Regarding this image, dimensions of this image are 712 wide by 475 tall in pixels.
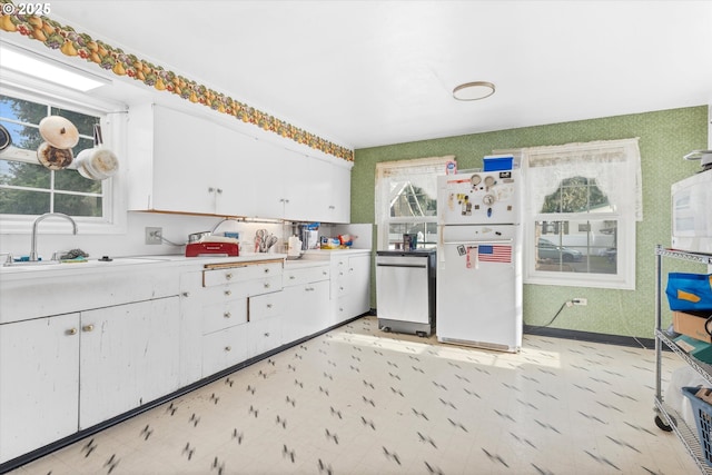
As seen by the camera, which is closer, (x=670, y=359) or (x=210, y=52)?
(x=210, y=52)

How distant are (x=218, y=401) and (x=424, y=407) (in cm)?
138

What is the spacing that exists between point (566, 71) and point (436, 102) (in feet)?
3.50

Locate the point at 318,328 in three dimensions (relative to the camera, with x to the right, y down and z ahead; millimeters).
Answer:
(-409, 1001, 3895)

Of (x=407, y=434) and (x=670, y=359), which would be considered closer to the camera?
(x=407, y=434)

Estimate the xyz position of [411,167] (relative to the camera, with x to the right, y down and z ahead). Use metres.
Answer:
(0.73, -0.93, 4.71)

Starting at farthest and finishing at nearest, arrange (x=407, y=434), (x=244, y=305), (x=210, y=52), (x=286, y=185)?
(x=286, y=185) → (x=244, y=305) → (x=210, y=52) → (x=407, y=434)

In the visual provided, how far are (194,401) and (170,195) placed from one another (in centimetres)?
149

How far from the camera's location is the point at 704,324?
160 centimetres

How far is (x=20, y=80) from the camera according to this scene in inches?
86.7

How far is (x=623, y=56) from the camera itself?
2.48 m

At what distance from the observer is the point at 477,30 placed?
7.16 ft

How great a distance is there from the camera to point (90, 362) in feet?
6.37

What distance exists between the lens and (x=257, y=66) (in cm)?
265

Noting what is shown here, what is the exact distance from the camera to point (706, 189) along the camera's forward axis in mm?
1521

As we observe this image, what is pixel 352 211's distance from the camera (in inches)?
203

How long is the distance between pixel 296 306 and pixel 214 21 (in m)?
2.45

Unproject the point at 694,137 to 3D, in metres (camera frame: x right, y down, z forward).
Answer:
(3.23, -0.96, 3.38)

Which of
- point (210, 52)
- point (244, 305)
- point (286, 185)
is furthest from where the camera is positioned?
point (286, 185)

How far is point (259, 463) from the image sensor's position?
1.76 m

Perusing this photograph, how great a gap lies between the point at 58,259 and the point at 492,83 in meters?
3.36

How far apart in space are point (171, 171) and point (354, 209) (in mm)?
2794

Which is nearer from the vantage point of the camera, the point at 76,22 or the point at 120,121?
the point at 76,22
